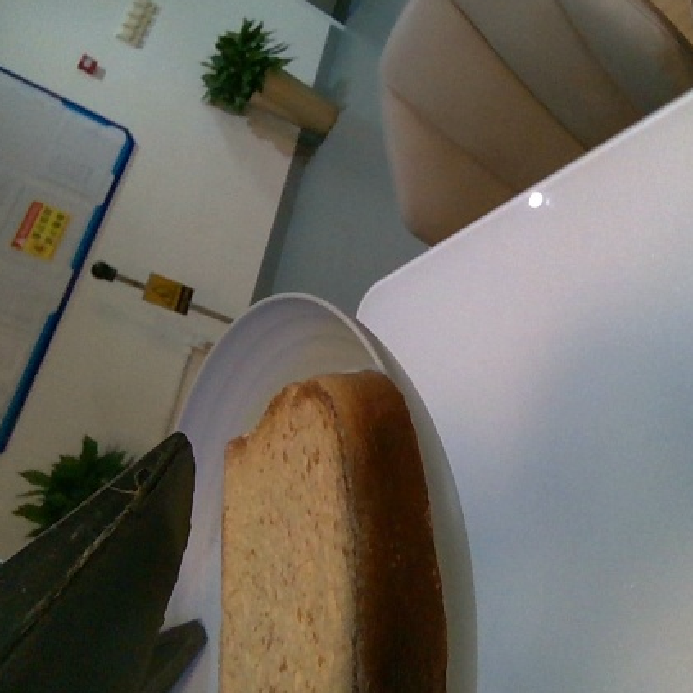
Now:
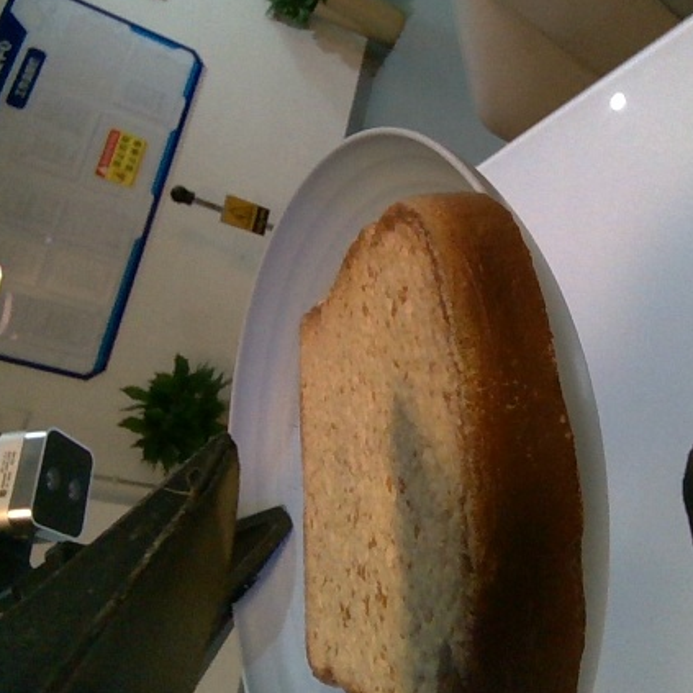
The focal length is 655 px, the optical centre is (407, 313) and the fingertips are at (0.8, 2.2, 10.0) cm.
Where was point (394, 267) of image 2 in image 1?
[309, 432]
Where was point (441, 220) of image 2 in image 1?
[348, 404]
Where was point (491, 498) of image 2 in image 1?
[376, 638]
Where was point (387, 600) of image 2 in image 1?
out of view
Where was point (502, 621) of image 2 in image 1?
out of view
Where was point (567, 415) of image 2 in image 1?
[438, 568]
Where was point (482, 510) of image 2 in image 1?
[369, 649]
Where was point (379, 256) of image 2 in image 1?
[298, 416]
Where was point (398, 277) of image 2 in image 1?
[313, 442]
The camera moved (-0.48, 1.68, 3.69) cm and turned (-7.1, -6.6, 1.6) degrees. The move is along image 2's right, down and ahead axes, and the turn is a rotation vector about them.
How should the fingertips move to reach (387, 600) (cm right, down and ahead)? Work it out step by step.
Match in image 1: out of view, so can't triangulate
Estimated depth ~ 13.5 cm
Right of the camera = (x - centre x) * depth / focal length = (387 - 407) * 13.5 / 655 = -0.4 cm
Down from the camera = (y - centre y) * depth / focal length = (600 - 313) * 13.5 / 655 = 5.9 cm
From the fingertips = (right, down, depth) - fingertips = (-0.4, 5.9, 13.5) - (0.8, 2.2, 10.0) = (-1.2, 3.7, 3.5) cm
Between the fingers? no
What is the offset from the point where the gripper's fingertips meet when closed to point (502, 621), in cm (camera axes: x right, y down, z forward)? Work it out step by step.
Match in image 1: out of view, so can't triangulate
Estimated depth ~ 9.7 cm
Right of the camera = (x - centre x) * depth / focal length = (502 - 407) * 9.7 / 655 = 1.4 cm
Down from the camera = (y - centre y) * depth / focal length = (621 - 313) * 9.7 / 655 = 4.6 cm
From the fingertips = (right, down, depth) - fingertips = (1.4, 4.6, 9.7) - (0.8, 2.2, 10.0) = (0.6, 2.4, -0.3) cm
Between the fingers? no
